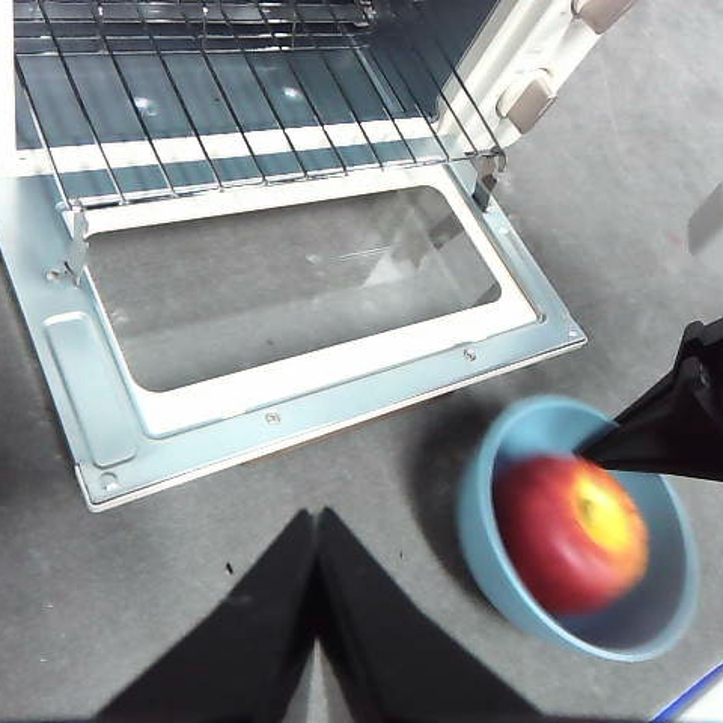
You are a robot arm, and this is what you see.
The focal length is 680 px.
Image-frame vertical shift to point the gripper at the knob seen at column 529, row 101	up
gap fingertips the bowl seen at column 499, row 570 (mm)	204
end effector to the knob seen at column 529, row 101 axial (mm)	357
the knob seen at column 529, row 101 left/right of gripper	right
